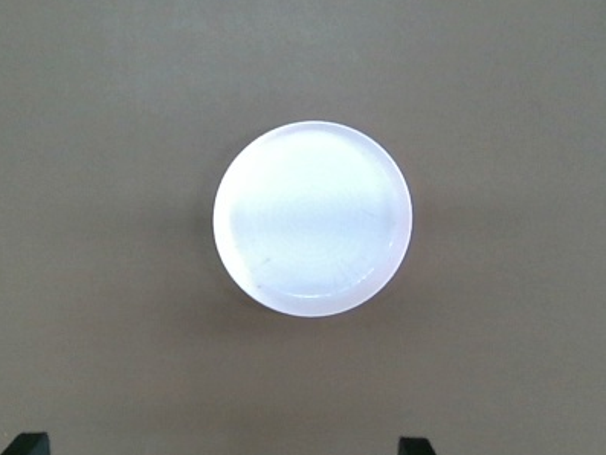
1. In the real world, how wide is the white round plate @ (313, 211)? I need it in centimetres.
~18.5cm
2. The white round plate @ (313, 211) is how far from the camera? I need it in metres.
~0.564m
